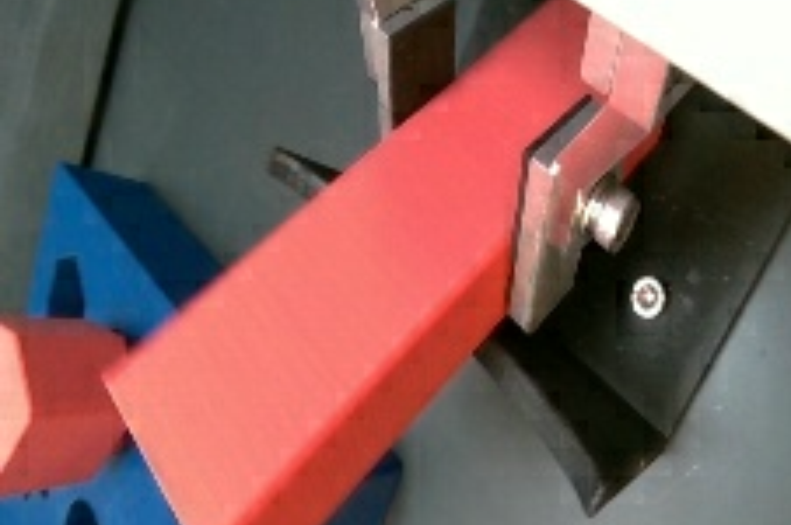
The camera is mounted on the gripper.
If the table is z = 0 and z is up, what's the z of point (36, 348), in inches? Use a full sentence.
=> Relative to the table, the height of point (36, 348) is 3.7 in.
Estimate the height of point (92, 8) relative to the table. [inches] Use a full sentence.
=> Measured up from the table, point (92, 8) is at 0.7 in.
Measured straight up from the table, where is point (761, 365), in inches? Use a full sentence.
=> Measured up from the table, point (761, 365) is at 0.0 in.
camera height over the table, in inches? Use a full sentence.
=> The lens's height over the table is 7.4 in.
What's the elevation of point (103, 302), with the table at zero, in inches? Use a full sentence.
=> Measured up from the table, point (103, 302) is at 2.0 in.
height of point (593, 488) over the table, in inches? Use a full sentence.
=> Point (593, 488) is 2.9 in above the table.
